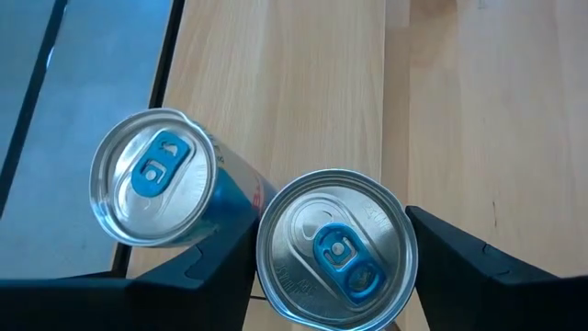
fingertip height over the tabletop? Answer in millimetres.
166
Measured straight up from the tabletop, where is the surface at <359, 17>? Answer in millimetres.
45
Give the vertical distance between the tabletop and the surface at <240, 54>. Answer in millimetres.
45
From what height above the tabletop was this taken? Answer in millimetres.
277
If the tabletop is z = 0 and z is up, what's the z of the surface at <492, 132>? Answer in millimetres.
0
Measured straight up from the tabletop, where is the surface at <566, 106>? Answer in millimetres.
0
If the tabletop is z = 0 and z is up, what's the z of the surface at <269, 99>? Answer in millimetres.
45
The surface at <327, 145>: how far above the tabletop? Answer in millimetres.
44
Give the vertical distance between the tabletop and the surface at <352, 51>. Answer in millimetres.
44
